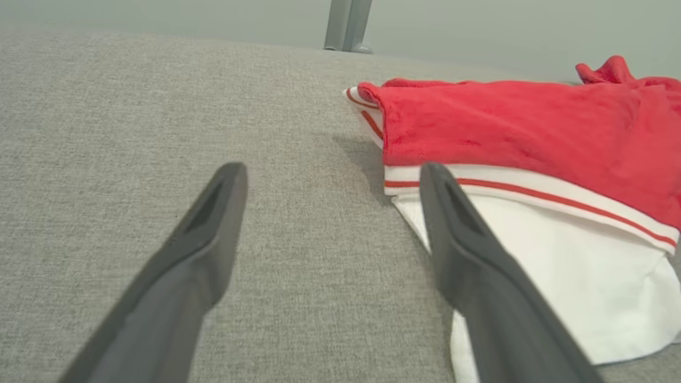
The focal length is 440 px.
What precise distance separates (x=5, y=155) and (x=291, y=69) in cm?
20.6

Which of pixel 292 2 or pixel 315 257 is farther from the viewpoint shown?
pixel 292 2

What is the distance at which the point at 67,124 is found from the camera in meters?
0.241

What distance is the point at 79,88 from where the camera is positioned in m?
0.271

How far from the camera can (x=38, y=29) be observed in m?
0.332

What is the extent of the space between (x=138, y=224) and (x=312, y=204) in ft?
0.278

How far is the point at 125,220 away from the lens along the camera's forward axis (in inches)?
7.88

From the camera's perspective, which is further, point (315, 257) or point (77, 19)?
point (77, 19)

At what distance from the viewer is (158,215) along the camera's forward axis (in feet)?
0.676

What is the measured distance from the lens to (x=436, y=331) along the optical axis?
0.191 metres

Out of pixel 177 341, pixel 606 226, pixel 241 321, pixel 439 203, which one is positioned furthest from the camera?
pixel 606 226

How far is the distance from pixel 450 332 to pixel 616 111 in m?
0.182

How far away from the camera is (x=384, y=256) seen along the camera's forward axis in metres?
0.214

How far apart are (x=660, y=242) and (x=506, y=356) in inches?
8.53

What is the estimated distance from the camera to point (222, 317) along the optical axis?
178mm

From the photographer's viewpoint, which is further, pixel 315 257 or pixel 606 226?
pixel 606 226

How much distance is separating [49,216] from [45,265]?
28 mm

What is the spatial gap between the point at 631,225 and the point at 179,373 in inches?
9.35

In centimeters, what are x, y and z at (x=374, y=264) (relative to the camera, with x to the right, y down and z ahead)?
(1.6, 3.4, 20.9)

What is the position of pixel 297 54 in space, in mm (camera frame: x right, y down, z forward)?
(-38, -123, 382)

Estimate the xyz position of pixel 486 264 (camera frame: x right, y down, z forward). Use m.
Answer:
(0.025, 0.013, 0.078)

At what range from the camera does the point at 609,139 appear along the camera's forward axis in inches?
10.08

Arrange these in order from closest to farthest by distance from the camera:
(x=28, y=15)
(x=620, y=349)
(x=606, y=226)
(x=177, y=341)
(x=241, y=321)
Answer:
(x=177, y=341) → (x=241, y=321) → (x=620, y=349) → (x=606, y=226) → (x=28, y=15)
